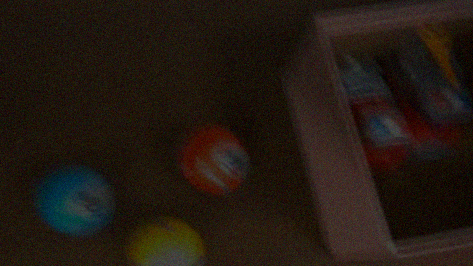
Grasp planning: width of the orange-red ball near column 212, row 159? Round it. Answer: 7 centimeters
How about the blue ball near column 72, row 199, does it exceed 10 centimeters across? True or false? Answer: false
